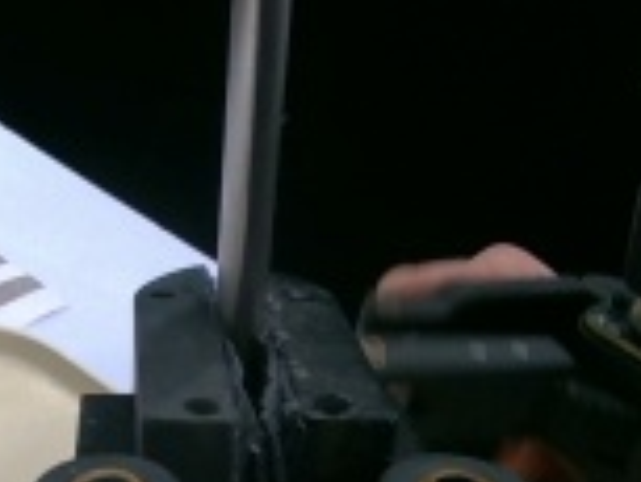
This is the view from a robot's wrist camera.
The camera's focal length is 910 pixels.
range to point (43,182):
526 millimetres
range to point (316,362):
90 millimetres
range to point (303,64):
1098 millimetres
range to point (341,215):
1121 millimetres
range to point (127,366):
397 millimetres
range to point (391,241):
1113 millimetres
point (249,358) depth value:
96 millimetres
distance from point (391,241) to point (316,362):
1026 millimetres
